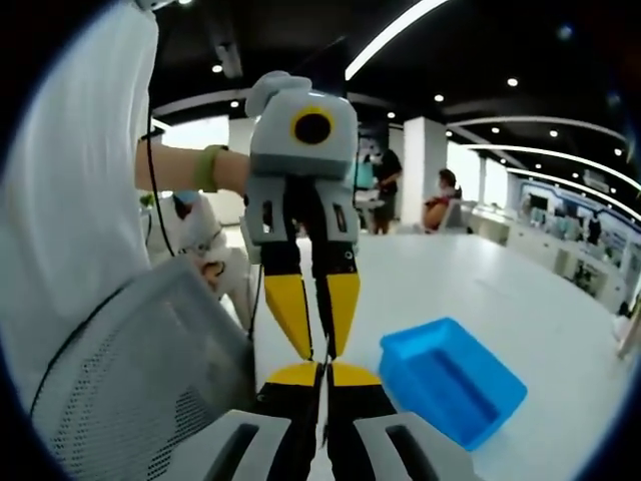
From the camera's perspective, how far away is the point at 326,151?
0.137m

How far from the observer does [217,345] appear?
22.5 cm

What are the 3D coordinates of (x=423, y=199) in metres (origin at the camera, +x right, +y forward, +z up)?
(1.771, 3.360, 0.991)

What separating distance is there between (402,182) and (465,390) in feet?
14.186

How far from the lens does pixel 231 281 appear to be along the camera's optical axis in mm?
958

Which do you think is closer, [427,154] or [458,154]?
[427,154]

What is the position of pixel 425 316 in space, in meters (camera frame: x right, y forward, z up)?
(0.191, 0.352, -0.112)

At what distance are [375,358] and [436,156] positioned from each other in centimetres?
402.2

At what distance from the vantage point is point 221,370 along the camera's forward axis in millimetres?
208

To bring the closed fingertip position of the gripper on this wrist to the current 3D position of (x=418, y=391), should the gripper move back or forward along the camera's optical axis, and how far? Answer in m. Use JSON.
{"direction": "forward", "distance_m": 0.035}

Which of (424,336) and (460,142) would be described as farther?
(460,142)

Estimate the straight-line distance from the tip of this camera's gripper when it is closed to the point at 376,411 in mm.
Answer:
70

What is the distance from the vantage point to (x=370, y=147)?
6.067 feet

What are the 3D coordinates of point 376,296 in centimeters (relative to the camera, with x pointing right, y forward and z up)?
(11.0, 42.3, -8.2)

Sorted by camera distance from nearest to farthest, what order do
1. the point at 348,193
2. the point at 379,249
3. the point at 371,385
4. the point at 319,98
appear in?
the point at 371,385 → the point at 319,98 → the point at 348,193 → the point at 379,249

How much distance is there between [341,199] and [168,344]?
214mm

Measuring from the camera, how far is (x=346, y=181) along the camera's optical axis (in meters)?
0.166

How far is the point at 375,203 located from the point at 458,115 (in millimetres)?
2772

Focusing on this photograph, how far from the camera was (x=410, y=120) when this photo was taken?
328.8cm

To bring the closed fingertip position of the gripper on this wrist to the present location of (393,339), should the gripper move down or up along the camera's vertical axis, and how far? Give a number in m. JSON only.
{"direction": "down", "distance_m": 0.040}

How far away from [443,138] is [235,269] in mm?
4071

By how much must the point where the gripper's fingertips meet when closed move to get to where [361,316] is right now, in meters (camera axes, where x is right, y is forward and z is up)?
(0.064, 0.234, -0.044)

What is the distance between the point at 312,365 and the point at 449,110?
4280 mm

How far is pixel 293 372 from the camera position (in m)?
0.088

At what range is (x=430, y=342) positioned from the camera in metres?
0.261

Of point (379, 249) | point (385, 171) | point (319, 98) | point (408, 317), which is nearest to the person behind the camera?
point (319, 98)

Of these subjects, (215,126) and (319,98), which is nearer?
(319,98)
